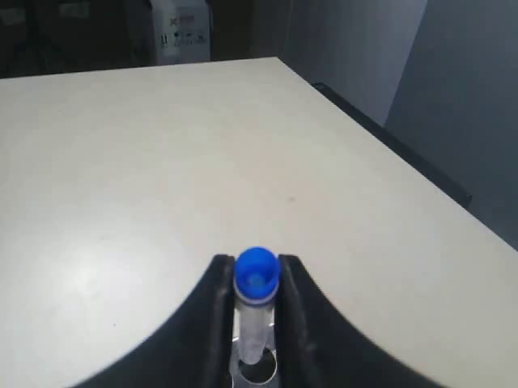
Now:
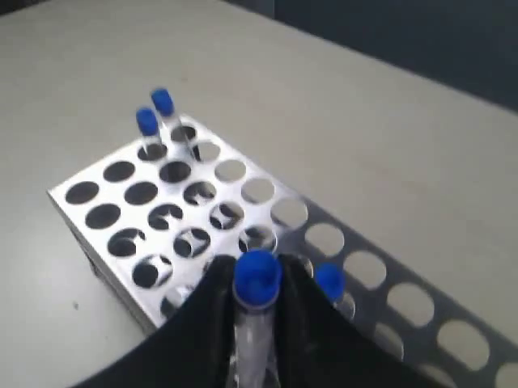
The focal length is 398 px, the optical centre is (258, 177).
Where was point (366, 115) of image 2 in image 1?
[495, 324]
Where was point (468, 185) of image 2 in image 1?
out of view
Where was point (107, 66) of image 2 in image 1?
[217, 153]
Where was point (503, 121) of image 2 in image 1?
out of view
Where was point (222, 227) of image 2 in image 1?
out of view
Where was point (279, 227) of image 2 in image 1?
out of view
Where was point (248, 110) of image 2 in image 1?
[354, 263]
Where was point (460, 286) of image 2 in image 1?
out of view
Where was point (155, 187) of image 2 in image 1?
out of view
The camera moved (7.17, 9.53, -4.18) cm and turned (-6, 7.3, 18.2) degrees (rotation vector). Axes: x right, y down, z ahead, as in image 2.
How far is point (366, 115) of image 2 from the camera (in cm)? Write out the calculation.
Match in image 1: (495, 324)
Lens distortion: small
With the camera's turn undone = (495, 324) rotated by (6, -7.3, -18.2) degrees = (451, 205)
Parallax in y = 205 - 115 = 90 px
Pixels from centre = 205 - 177 = 28 px
Depth = (focal length · move down - pixels from centre · move ahead) / parallax = (398 · 9.53 - 28 · (-4.18)) / 90 = (3792.94 - (-117.04)) / 90 = 3909.98 / 90 = 43.4 cm
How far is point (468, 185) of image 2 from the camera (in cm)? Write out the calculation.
Match in image 1: out of view, so can't triangulate
Depth ≈ 36.0 cm
